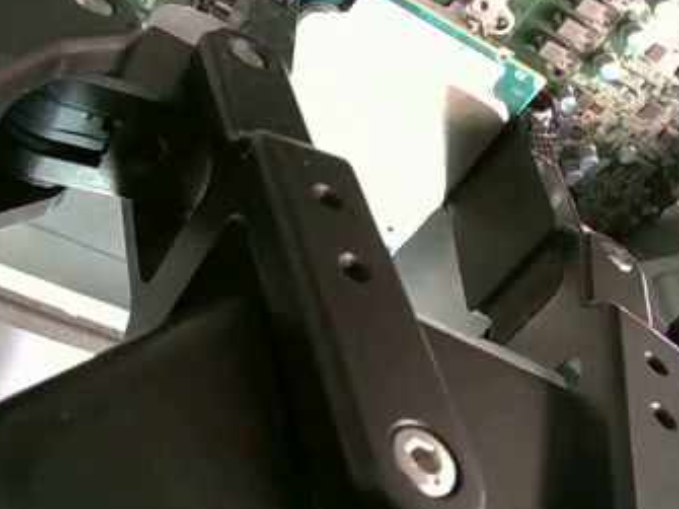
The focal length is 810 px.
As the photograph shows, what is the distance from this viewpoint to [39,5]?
0.101 m

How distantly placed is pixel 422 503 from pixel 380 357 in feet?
0.050

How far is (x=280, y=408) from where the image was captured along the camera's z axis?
7.7 cm

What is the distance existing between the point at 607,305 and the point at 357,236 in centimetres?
4.7

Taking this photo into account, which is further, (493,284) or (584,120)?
(584,120)

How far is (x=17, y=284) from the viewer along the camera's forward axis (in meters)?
0.191

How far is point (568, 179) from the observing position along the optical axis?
34.0 centimetres

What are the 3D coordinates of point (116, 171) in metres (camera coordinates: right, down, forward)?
(-0.033, -0.012, 0.117)

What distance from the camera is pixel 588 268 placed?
13.0 centimetres

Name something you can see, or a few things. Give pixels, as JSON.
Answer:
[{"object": "cpu", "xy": [402, 102]}]

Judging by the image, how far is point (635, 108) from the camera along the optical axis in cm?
32.5

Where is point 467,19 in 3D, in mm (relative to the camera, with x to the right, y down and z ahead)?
(47, -87, 297)

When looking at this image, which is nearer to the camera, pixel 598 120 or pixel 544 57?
pixel 544 57

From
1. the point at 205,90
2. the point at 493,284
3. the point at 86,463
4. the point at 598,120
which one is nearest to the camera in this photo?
the point at 86,463

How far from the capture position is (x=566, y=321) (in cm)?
12.3

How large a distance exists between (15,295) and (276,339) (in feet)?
0.433

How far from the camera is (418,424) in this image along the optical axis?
2.86 inches

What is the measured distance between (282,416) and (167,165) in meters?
0.054
